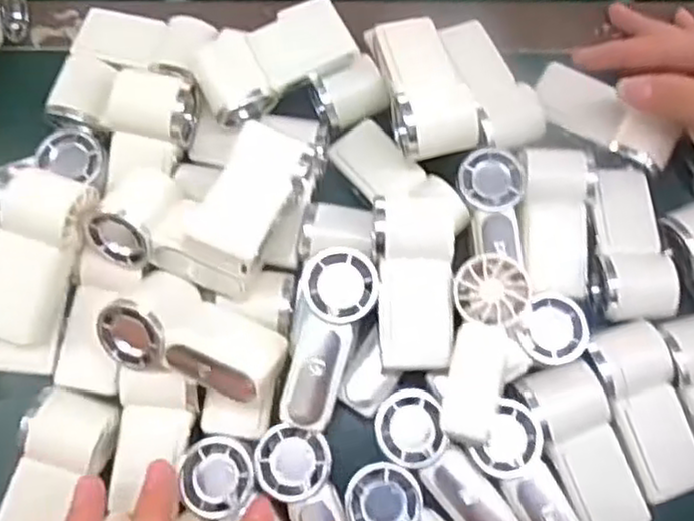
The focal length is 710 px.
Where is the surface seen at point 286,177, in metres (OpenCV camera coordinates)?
(-0.033, -0.046, 0.391)

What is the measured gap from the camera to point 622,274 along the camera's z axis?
40.9 centimetres

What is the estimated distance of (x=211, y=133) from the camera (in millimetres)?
446

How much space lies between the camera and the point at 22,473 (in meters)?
0.398

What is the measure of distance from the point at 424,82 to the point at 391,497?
0.229m

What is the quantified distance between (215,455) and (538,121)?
0.269 meters

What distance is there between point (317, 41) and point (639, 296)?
0.240 meters

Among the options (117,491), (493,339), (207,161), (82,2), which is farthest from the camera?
(82,2)

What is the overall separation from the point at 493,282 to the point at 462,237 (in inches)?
2.98

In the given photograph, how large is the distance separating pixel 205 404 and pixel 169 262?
0.268 ft

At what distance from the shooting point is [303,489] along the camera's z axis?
1.263 ft

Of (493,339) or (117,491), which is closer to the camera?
(493,339)

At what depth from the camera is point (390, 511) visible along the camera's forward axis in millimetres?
381

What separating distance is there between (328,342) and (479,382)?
0.262 feet

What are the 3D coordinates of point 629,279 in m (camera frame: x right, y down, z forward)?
(0.163, 0.011, 0.408)

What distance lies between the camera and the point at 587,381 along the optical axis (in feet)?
1.301

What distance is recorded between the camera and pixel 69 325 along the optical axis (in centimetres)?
41.6

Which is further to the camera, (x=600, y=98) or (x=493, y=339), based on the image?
(x=600, y=98)

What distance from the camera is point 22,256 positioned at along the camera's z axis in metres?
0.392

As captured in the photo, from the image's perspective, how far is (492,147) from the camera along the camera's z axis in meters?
0.427

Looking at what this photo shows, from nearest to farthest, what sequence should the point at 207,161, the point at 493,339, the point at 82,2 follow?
the point at 493,339 → the point at 207,161 → the point at 82,2

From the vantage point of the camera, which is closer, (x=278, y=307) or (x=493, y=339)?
(x=493, y=339)

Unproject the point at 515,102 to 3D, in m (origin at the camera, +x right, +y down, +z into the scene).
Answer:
(0.106, -0.099, 0.439)
